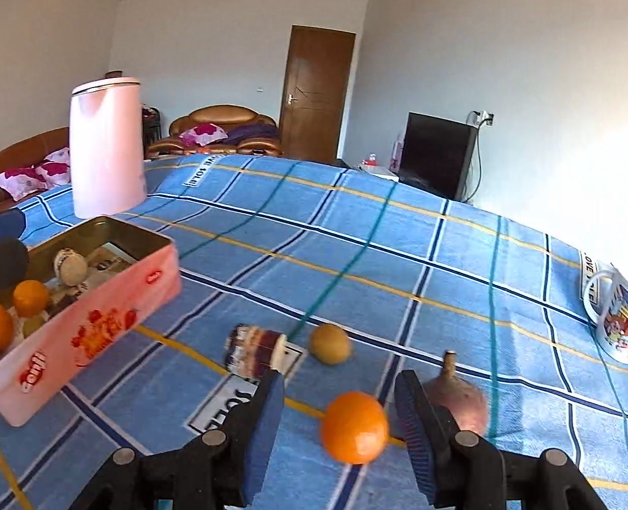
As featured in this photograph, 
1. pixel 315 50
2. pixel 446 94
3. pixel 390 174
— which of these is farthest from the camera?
pixel 315 50

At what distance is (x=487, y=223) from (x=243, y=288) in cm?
31.5

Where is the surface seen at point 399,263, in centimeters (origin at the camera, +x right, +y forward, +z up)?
(9.4, 34.0, -0.9)

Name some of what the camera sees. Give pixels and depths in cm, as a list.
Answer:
- small patterned jar [255,349]: 17.1 cm
- small yellow-brown fruit [330,344]: 19.8 cm
- pink tin box [79,329]: 16.4 cm
- brownish pear-shaped fruit [459,397]: 13.2 cm
- orange [354,428]: 13.2 cm

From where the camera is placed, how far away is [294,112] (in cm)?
407.0

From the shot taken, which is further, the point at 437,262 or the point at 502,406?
the point at 437,262

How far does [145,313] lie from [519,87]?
1705 millimetres

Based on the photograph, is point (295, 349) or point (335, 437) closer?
point (335, 437)

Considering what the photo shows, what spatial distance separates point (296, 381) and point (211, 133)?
356.6 cm

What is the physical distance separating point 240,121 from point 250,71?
87.6 centimetres

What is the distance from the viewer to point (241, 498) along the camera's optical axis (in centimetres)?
5.8

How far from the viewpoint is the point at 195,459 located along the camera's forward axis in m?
0.063

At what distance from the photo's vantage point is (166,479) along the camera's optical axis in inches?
2.31

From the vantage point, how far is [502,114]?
1285 mm

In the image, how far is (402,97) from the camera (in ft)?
8.085

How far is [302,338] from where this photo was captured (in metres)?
0.225

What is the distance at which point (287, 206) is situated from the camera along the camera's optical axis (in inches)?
16.70

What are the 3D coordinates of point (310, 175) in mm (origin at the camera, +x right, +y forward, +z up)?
(-6, 453, 118)
